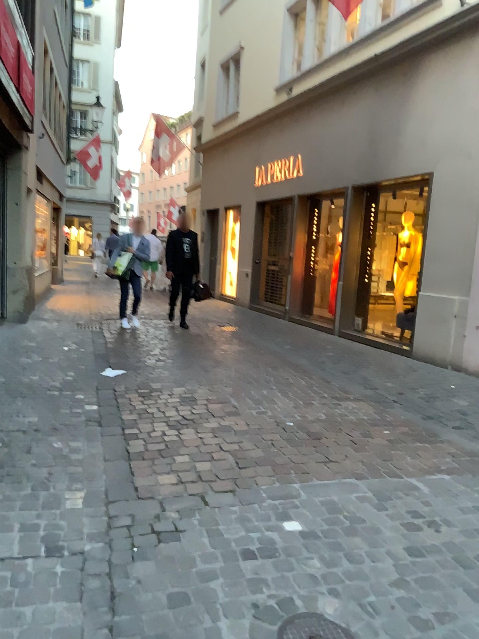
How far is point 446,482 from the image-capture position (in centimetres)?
308

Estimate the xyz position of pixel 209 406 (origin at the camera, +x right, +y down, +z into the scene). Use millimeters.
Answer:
(-233, 760, 4285)

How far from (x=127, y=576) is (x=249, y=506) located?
0.76m

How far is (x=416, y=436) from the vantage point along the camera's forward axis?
151 inches

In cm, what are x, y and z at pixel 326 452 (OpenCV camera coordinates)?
(57, 89, 341)

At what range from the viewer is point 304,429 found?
12.6 ft

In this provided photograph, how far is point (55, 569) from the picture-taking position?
2.05m

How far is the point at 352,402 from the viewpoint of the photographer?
4641 mm

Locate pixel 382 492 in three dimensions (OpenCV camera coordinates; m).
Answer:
(0.78, 0.97, 2.88)

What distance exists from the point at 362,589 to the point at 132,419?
228cm

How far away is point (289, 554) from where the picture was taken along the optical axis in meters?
2.23

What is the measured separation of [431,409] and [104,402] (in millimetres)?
2752

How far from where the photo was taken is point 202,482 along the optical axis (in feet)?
9.45

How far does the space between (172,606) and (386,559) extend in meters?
0.92

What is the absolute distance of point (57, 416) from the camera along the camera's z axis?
3.86 meters

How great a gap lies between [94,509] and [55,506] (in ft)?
0.61

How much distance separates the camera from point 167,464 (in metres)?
3.10
